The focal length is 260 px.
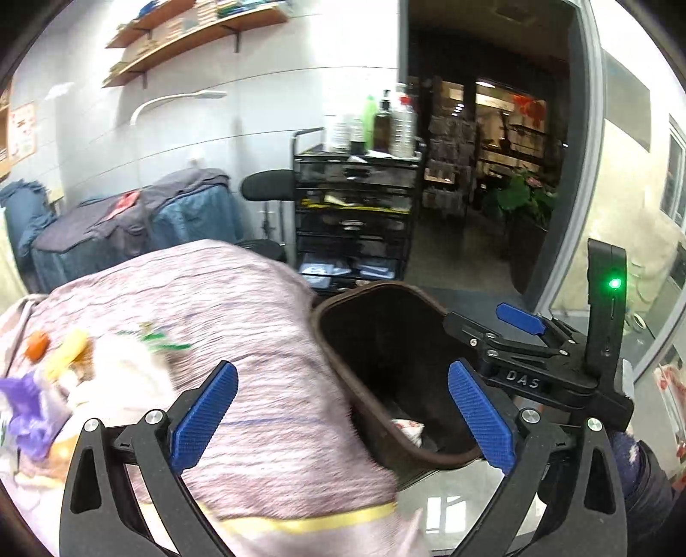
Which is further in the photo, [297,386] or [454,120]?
[454,120]

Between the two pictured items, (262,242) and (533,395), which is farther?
(262,242)

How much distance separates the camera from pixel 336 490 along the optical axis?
148mm

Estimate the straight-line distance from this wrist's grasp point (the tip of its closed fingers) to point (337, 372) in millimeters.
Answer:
180

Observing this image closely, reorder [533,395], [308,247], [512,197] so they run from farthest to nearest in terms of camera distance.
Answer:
[512,197], [308,247], [533,395]

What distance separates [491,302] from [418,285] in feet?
1.636

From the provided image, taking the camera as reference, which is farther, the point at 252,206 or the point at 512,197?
the point at 512,197

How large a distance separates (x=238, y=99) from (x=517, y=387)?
1.382 metres

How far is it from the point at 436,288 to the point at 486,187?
7.994 ft

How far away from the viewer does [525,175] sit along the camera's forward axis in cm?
170.6

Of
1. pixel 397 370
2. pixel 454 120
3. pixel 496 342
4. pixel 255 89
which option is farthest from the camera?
pixel 454 120

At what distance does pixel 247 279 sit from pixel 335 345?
0.186 m

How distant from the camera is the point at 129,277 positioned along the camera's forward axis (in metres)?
0.344

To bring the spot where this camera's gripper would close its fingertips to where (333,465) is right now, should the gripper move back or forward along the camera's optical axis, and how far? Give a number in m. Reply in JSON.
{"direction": "forward", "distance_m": 0.036}

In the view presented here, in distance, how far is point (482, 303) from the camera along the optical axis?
4.859 ft

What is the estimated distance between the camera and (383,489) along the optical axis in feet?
0.561

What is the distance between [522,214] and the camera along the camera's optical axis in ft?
5.119

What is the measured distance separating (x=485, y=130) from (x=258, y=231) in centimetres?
371.7

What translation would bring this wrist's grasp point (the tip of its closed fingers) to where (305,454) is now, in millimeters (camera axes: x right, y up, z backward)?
(-29, -90, -36)

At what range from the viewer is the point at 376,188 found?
2.170 feet

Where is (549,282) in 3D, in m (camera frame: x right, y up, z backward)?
(1.180, 0.027, -1.183)

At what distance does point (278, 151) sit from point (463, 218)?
239.9 centimetres

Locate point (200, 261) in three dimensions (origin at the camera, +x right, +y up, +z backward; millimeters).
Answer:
(-228, 42, -374)

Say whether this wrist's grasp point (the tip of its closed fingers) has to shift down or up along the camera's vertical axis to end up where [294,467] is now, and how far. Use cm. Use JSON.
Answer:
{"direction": "down", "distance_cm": 9.5}

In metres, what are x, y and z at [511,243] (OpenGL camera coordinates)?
(1.316, 0.351, -1.757)

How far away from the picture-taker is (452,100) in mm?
2178

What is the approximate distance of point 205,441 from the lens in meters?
0.070
